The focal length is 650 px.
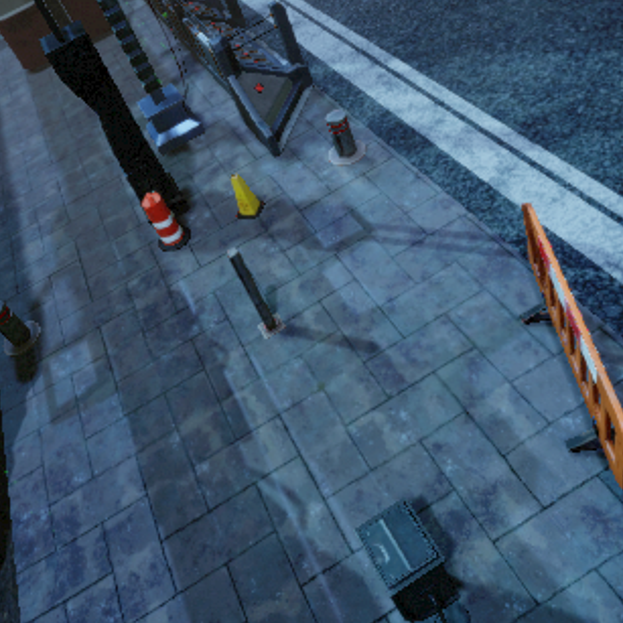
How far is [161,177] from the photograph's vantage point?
7205mm

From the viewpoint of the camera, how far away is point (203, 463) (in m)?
5.64

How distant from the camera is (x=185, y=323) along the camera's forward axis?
6614 mm

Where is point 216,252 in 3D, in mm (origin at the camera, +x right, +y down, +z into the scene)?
(-1075, -690, 7119)

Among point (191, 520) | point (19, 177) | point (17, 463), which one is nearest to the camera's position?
point (191, 520)

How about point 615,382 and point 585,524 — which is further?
point 615,382

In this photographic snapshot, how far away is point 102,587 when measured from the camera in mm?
5254

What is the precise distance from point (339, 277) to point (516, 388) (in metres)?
1.93

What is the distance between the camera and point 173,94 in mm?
8377

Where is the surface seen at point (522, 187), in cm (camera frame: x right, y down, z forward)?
(204, -126, 646)

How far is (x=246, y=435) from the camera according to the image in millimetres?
5681

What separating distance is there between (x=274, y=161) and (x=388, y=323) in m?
2.91

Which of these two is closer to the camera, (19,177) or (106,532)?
(106,532)

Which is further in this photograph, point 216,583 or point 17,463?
point 17,463

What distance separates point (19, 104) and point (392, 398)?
9.23 metres

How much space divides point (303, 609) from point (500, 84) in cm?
582

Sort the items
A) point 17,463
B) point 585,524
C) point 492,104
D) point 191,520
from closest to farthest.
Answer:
1. point 585,524
2. point 191,520
3. point 17,463
4. point 492,104

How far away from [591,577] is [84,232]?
633 centimetres

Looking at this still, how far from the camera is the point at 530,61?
7.59 m

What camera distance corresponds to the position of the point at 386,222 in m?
6.69

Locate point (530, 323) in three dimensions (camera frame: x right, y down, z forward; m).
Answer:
(1.75, 0.04, 5.58)

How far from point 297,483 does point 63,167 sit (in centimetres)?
625

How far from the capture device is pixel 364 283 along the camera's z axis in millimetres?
6294
